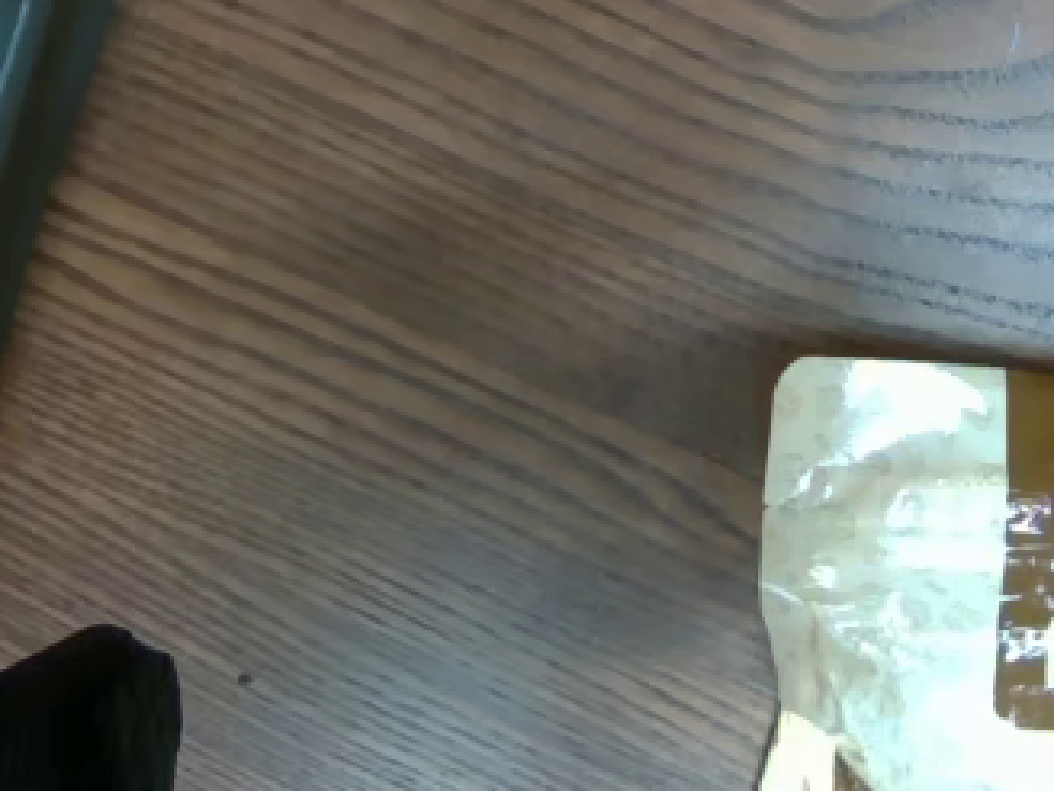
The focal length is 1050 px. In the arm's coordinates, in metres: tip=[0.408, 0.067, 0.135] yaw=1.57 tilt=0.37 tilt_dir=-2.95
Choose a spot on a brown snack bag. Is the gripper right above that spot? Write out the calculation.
Brown snack bag: at (1039, 525)
Where the gripper would land: (693, 412)
Error right in the picture ≈ 0.064 m
Error up in the picture ≈ -0.011 m
Picture right, in the arm's axes = (cos(yaw), sin(yaw)) = (cos(1.57), sin(1.57)) = (0.001, 1.000)
Picture up, in the arm's axes = (-sin(yaw), cos(yaw)) = (-1.000, 0.001)
Move = error right × picture right + error up × picture up = 0.064 × (0.001, 1.000) + (-0.011) × (-1.000, 0.001) = (0.011, 0.064) m
Target = tip + move = (0.408, 0.067) + (0.011, 0.064) = (0.419, 0.131) m
Length of the move = √(0.011² + 0.064²) = 0.065 m
Lined up (within 0.02 m)? 0.065 ≥ 0.02, so no
